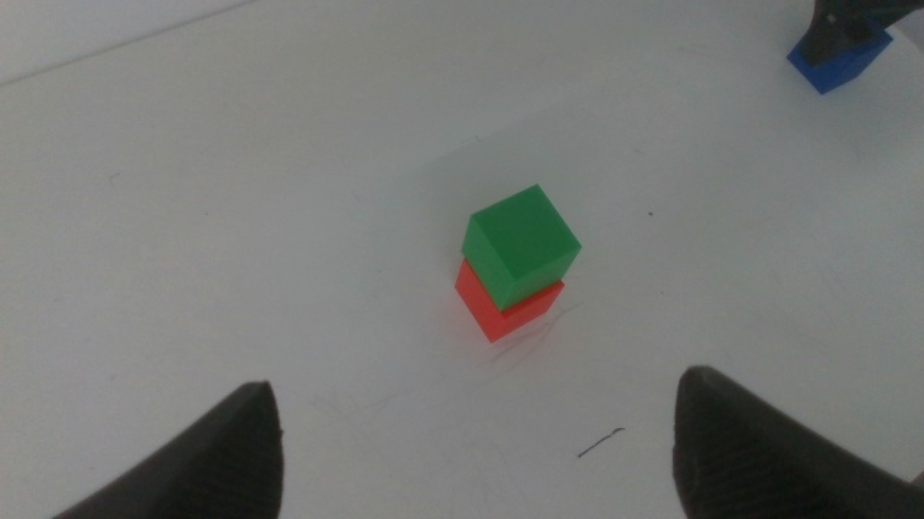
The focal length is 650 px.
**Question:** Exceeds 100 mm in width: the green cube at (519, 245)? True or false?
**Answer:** false

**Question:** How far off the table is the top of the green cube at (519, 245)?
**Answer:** about 114 mm

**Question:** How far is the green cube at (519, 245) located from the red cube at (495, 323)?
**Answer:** about 74 mm

